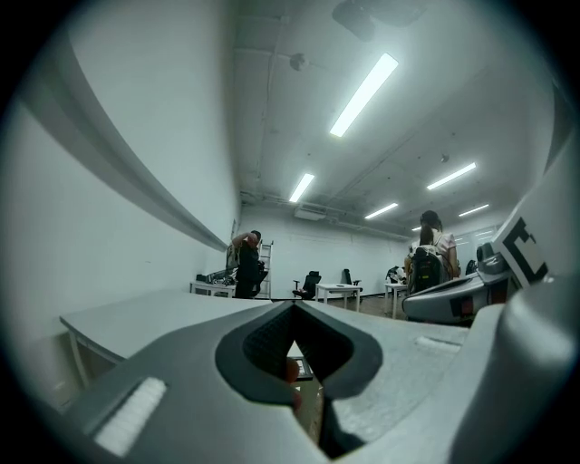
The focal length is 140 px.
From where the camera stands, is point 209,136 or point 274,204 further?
point 274,204

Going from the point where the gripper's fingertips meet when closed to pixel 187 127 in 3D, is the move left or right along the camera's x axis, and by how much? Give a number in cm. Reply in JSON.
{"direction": "left", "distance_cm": 77.7}

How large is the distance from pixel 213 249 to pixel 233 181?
1.437 meters

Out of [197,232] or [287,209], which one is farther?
[287,209]

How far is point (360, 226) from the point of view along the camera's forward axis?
15.315 feet

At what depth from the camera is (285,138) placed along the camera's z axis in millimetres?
2183

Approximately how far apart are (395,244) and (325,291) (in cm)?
569.1

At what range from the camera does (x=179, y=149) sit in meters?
0.725

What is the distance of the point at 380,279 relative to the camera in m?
5.000

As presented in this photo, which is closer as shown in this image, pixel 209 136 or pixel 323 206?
pixel 209 136

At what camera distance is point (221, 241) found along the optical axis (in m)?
2.411

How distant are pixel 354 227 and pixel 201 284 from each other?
489.3 centimetres

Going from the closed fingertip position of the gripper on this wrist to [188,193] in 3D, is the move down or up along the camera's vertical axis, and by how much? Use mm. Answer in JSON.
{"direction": "up", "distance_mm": 394}

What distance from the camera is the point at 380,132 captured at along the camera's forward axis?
1810 millimetres

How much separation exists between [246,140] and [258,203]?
2.261m

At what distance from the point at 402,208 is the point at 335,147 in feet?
13.369

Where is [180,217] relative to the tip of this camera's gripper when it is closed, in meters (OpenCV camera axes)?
(-1.098, -0.205, 1.031)

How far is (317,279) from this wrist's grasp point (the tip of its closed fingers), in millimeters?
3788

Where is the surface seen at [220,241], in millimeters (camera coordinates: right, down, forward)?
(-1316, 157, 2403)

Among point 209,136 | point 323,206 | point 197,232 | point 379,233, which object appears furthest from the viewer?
point 379,233

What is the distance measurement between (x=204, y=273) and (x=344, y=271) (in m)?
4.297

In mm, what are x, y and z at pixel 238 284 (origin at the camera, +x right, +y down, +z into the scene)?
(-727, 714, 1783)

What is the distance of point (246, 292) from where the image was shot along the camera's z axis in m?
1.802

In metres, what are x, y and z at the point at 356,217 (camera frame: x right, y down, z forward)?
(2.606, -0.605, 5.100)

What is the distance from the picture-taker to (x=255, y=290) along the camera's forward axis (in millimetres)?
2887

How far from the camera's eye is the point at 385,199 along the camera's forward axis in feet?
12.938

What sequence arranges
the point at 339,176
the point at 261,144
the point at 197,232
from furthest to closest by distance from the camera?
the point at 339,176, the point at 261,144, the point at 197,232
